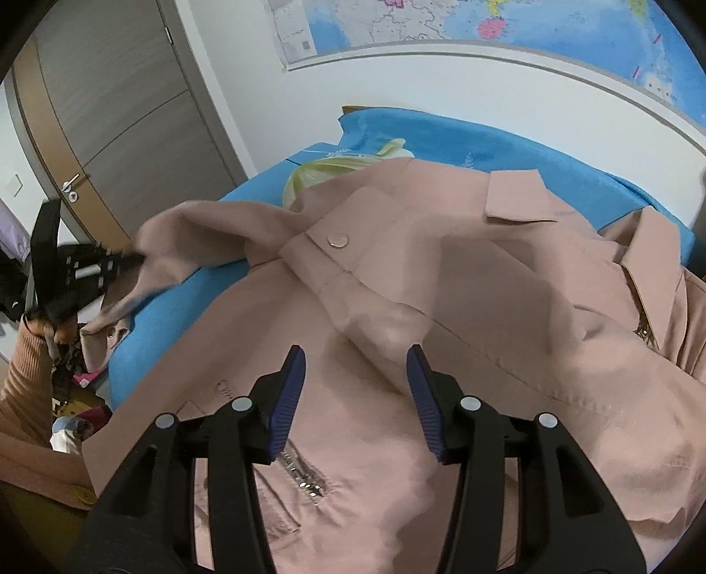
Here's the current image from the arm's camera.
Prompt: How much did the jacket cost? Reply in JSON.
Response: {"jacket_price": null, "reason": "can't tell from the photo"}

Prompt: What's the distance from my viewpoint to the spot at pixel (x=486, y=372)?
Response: Around 128 mm

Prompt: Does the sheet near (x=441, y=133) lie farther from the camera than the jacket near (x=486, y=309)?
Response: Yes

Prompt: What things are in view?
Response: Jacket, blue bedding, wall map, door, black grippers

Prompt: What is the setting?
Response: A bedroom-like room, on a bed

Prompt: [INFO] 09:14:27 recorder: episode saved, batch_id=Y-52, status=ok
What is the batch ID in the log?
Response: The batch ID in the log is Y-52.

